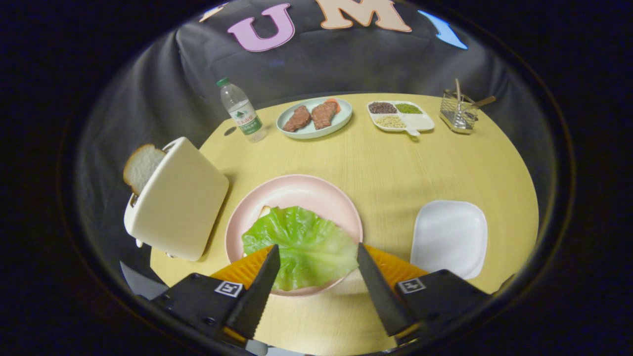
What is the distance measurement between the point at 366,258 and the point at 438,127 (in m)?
0.414

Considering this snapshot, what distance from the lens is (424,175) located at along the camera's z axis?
0.247 meters

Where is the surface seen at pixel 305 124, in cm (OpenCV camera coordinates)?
(-4.2, -18.3, 40.5)

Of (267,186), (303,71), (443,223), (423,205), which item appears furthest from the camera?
(303,71)

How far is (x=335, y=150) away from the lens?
0.332 m

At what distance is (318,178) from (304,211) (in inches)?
2.48

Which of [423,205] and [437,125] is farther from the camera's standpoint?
[437,125]

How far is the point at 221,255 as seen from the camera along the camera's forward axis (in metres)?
0.226

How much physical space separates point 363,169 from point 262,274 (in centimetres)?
24.9

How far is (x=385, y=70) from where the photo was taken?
1.511ft

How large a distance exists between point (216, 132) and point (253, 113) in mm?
371

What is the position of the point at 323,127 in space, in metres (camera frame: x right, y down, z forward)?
(0.005, -0.158, 0.368)

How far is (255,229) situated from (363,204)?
0.168 m

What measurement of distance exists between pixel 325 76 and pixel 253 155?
49.8cm

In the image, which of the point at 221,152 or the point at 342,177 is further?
the point at 221,152

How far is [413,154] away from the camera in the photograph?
0.283 metres

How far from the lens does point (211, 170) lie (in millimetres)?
262

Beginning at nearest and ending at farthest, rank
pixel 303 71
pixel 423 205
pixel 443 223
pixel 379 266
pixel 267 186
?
pixel 379 266 < pixel 443 223 < pixel 423 205 < pixel 267 186 < pixel 303 71

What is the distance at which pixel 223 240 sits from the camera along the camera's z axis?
0.246m

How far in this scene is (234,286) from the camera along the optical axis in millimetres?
61

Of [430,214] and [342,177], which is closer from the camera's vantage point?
[430,214]

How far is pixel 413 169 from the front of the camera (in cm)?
26.1

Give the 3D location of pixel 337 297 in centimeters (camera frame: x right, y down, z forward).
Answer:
(2.0, 16.6, 15.7)
